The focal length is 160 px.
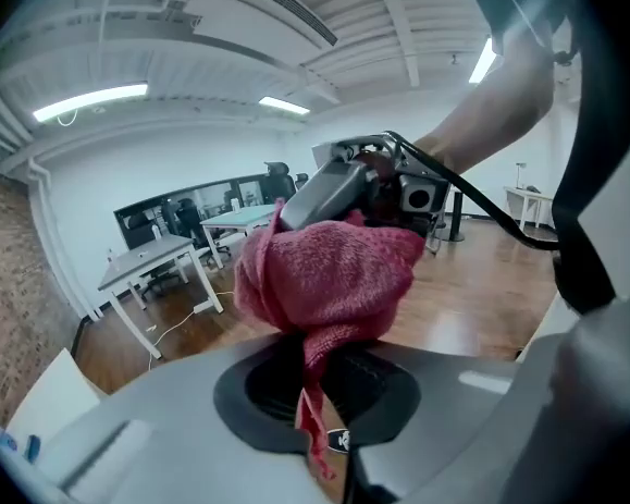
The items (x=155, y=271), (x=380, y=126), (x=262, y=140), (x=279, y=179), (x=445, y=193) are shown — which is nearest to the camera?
(x=445, y=193)

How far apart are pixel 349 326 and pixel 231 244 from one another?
3682 millimetres

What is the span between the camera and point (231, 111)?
242.7cm

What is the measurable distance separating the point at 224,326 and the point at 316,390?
1.536 metres

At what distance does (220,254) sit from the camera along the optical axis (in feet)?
9.216

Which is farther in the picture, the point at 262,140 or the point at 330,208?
the point at 262,140

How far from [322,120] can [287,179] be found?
3.066m

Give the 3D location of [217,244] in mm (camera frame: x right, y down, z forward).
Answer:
(-1989, -150, 3036)

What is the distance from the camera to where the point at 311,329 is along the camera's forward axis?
83mm

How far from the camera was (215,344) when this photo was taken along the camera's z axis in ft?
3.599

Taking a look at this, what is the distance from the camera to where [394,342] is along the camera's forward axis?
3.141 feet

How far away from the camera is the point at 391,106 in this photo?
262.4cm

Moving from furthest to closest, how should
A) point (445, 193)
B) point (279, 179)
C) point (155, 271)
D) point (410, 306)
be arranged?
point (155, 271)
point (279, 179)
point (410, 306)
point (445, 193)

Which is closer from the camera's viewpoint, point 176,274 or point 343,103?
point 176,274

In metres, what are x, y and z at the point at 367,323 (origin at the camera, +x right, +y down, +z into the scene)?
(0.028, 0.038, 0.081)

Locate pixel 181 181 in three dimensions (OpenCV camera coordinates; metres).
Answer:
(-2.497, -1.323, 2.399)

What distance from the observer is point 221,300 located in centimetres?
161.5

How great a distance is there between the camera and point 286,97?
261.4 cm

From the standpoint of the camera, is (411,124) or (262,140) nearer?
(411,124)

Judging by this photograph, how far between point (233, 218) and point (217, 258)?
3.211ft

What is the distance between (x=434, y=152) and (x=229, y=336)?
1553 millimetres

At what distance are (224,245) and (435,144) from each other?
12.223 ft

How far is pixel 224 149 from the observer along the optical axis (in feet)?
9.704
